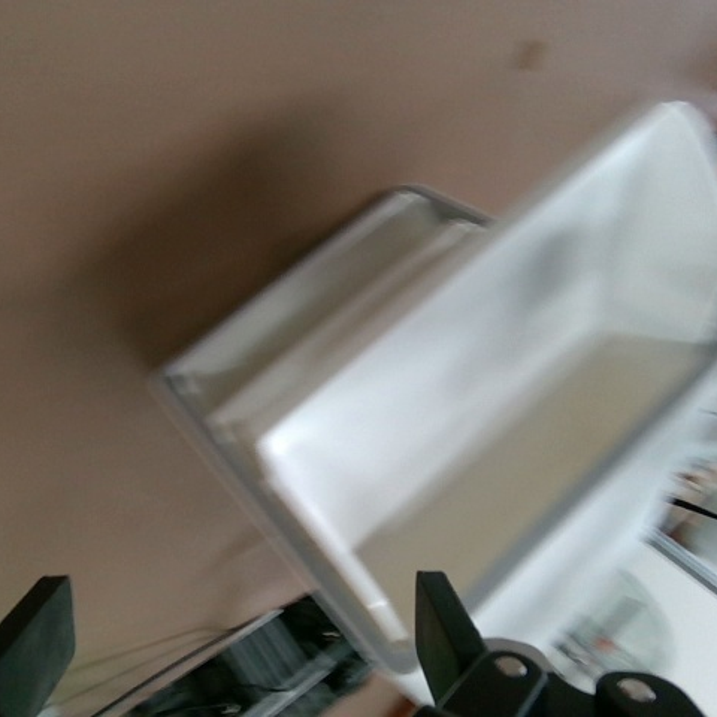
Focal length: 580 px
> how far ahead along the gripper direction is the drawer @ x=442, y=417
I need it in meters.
In the pointing direction, the distance still to close between the jaws and the drawer @ x=442, y=417 is 0.171 m.
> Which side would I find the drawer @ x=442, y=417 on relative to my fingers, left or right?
For alignment with the drawer @ x=442, y=417, the direction of travel is right.
